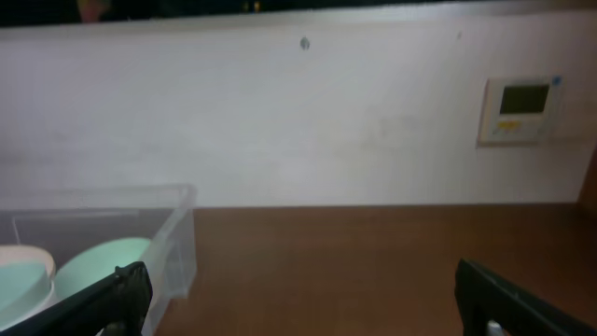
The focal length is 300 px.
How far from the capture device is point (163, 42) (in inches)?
22.50

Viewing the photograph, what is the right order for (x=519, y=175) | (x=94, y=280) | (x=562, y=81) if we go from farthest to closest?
1. (x=519, y=175)
2. (x=562, y=81)
3. (x=94, y=280)

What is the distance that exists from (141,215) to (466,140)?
60.3 centimetres

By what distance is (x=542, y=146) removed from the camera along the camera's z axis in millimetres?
589

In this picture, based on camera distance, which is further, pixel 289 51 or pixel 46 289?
pixel 289 51

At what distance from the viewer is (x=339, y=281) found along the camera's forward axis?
434mm

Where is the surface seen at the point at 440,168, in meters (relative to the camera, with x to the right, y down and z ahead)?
(0.297, 0.003, 0.618)

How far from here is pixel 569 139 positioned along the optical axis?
581 mm

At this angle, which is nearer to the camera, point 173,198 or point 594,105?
point 173,198

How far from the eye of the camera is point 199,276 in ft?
1.503

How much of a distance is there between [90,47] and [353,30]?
1.651 ft

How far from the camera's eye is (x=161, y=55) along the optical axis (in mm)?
580

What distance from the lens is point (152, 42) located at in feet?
1.879

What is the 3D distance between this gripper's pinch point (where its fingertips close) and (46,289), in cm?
30.2

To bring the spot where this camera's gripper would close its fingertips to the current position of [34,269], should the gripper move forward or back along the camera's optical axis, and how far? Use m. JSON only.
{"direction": "forward", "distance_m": 0.190}

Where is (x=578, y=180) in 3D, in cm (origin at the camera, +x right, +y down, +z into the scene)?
(57.3, 2.8, 60.7)

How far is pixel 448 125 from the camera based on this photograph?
588 mm

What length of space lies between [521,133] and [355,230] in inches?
14.59

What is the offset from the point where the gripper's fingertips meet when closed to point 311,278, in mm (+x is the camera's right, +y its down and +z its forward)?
(23, 129, 348)

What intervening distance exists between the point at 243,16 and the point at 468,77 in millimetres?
428

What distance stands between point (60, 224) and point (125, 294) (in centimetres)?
49.5

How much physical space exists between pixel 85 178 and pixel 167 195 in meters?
0.369

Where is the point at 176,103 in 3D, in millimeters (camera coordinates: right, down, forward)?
(-240, -128, 609)

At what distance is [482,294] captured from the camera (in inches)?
3.00

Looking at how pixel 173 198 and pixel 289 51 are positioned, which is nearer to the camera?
pixel 173 198

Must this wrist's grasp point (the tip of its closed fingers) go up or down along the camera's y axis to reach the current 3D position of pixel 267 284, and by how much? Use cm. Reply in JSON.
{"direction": "down", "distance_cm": 13.5}

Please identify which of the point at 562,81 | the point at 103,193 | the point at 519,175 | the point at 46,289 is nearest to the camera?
the point at 46,289
